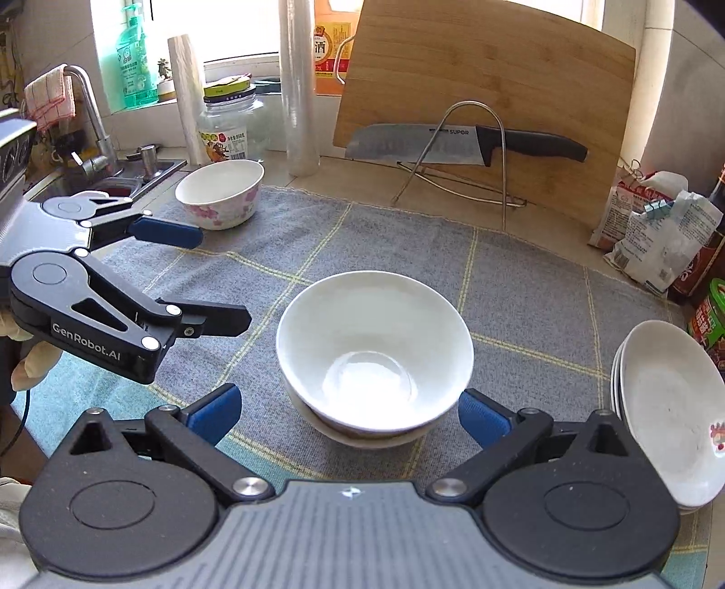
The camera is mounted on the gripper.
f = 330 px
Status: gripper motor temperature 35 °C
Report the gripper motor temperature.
35 °C
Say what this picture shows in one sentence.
A gripper is held over a kitchen counter with white bowls on a grey checked mat, and a second gripper reaches in from the left.
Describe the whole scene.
White bowls sit on a grey mat with yellow lines on a kitchen counter, with the camera's own gripper at the bottom and another gripper marked GenRobot.AI at the left. Behind them, a large knife rests in front of a wooden cutting board, near a glass jar and clear rolls. A sink with a tap is at the back left, and crumpled packets are at the right.
Are the camera and the black-handled knife at [462, 143] less than 20 cm apart? Reply YES or NO.
NO
